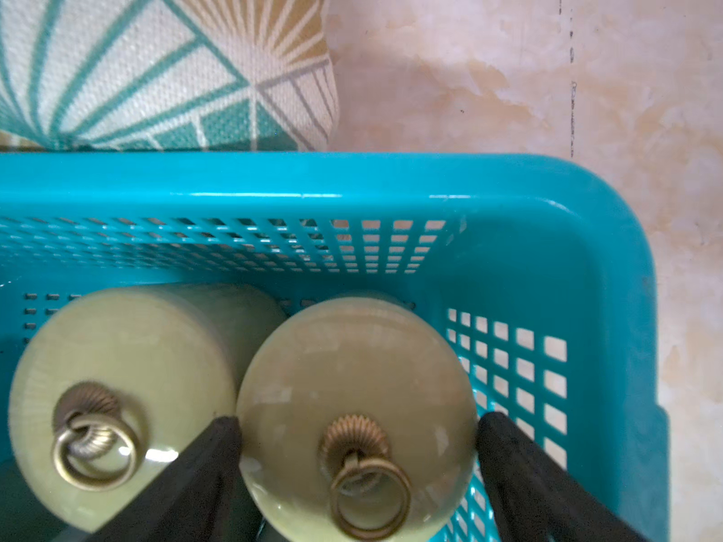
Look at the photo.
Along the gripper's pointing direction, how far is the fingertip plane from the basket at (x=294, y=183)? Approximately 2.3 cm.
Along the gripper's pointing direction, how far is the fingertip plane from the yellow canister at (x=354, y=366)? Approximately 0.8 cm.
To aim at the yellow canister at (x=354, y=366), where should the TCP go, across and up or down? You'd go 0.0 cm to the left and 2.1 cm up.
